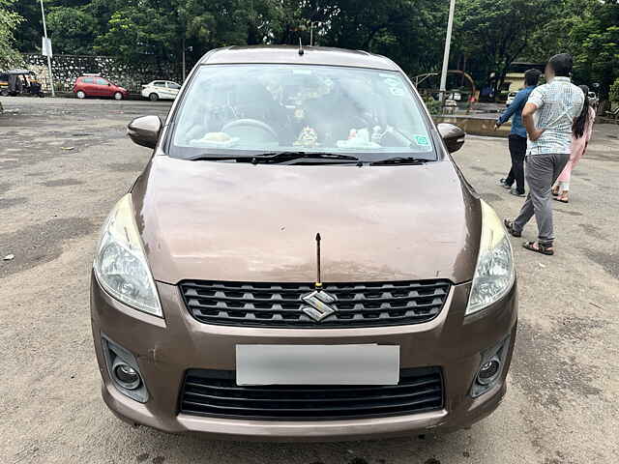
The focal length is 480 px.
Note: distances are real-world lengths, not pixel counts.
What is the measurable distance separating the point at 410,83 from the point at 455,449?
91.9 inches

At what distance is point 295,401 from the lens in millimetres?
1720

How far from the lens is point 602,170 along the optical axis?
32.0 ft

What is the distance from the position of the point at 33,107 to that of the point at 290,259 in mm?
21313

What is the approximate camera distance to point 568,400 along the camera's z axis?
2551 mm

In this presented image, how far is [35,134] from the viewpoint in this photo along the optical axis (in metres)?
11.5

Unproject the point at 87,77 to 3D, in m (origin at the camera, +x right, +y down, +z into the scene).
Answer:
(-13.12, -9.12, 28.48)

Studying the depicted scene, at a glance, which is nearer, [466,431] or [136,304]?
[136,304]

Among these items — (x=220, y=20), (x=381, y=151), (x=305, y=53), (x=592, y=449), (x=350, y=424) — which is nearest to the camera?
(x=350, y=424)

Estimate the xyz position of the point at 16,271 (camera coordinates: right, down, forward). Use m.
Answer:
(-2.36, 0.32, 3.88)

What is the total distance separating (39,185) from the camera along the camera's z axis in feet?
21.9

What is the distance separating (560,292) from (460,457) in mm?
2324

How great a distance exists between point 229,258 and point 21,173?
696 centimetres

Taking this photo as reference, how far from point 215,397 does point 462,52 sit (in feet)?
157

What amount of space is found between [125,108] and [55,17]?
18.1m

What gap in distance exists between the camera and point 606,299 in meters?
3.85

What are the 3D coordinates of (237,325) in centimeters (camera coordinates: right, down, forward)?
(-25, 32, 167)

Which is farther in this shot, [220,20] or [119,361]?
[220,20]

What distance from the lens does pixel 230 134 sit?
8.96 ft

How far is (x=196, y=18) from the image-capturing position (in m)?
26.4

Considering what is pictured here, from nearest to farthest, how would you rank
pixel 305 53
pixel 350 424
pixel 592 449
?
1. pixel 350 424
2. pixel 592 449
3. pixel 305 53

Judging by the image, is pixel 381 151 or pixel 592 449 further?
pixel 381 151

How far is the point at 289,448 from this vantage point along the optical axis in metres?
2.12
